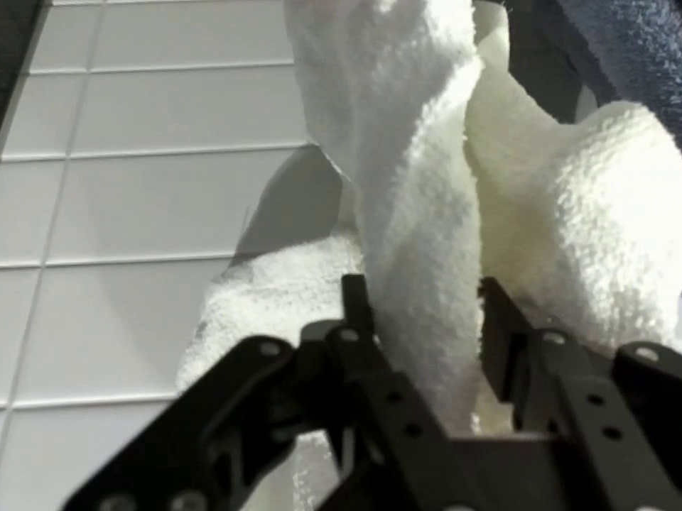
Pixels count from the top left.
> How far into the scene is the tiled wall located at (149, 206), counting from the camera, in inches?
I'd estimate 10.6 in.
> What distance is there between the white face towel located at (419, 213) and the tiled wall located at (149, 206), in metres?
About 0.179 m.
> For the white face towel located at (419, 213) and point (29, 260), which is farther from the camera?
That's point (29, 260).
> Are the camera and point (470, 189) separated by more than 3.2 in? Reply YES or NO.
YES
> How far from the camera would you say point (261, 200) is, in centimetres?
I'd estimate 27.3 cm.
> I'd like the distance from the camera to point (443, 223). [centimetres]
13.6 cm, roughly.
